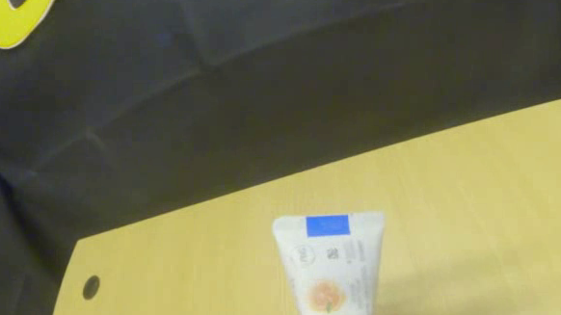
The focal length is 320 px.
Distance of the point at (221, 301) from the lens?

From where the picture was taken, the point at (221, 301) is about 307 mm away.

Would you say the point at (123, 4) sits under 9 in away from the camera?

no

